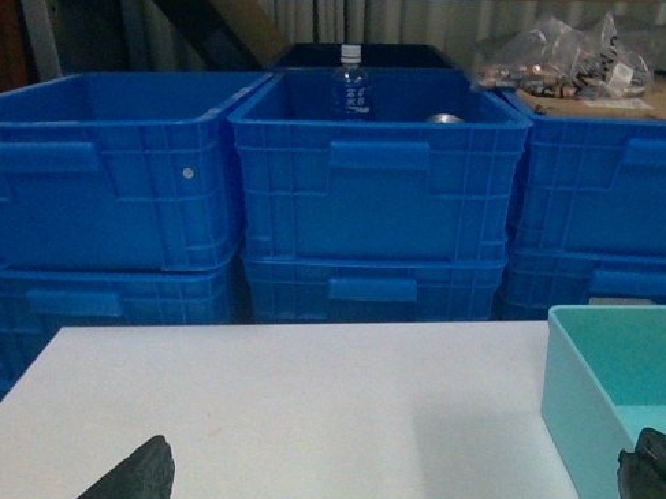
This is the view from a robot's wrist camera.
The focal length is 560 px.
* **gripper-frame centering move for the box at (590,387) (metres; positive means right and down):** (+0.147, +0.155)
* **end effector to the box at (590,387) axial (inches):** 8.5
